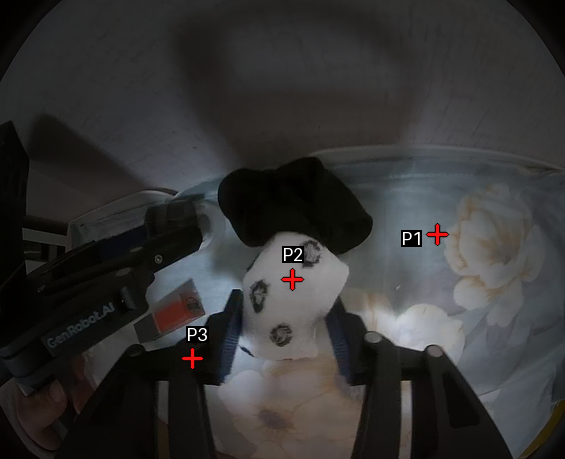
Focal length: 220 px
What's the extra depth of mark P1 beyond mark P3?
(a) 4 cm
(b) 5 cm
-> b
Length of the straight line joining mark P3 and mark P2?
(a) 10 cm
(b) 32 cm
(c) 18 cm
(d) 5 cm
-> d
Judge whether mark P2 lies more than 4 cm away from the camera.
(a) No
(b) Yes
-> b
